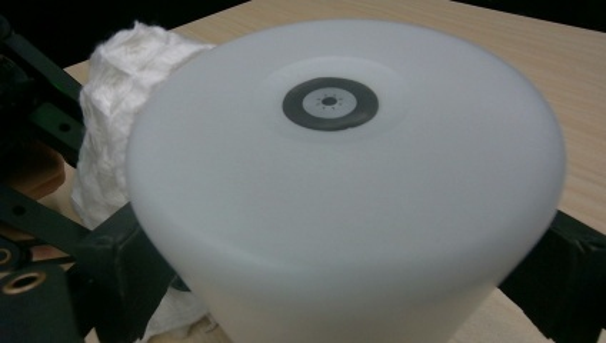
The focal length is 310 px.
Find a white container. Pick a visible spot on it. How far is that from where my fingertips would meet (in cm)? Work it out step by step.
Where the fingertips would meet: at (327, 189), depth: about 11.2 cm
White container: at (343, 207), depth: about 4.0 cm
Ahead = object depth - fingertip depth = 4.0 - 11.2 = -7.2 cm
Right of the fingertips: about -0.3 cm
Down from the fingertips: about -0.2 cm
Total distance = sqrt(ahead^2 + right^2 + down^2) = sqrt((-7.2)^2 + (-0.3)^2 + (-0.2)^2) = 7.2 cm
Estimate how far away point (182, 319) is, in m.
0.139
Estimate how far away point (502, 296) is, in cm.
14.7
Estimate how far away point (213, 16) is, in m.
0.436
